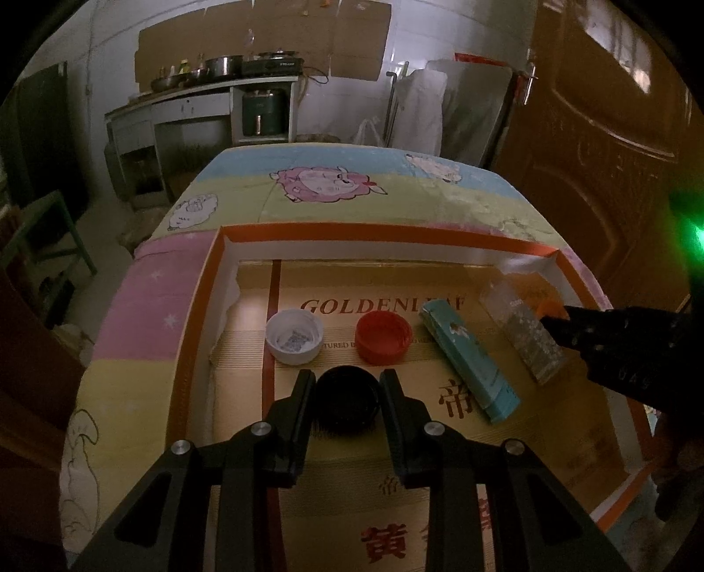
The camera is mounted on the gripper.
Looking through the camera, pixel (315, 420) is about 5 inches away.
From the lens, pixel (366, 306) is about 7 inches away.
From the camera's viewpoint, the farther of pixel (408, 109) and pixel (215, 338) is pixel (408, 109).
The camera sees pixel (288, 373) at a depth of 5 inches.
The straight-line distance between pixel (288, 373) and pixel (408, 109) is 53 inches.
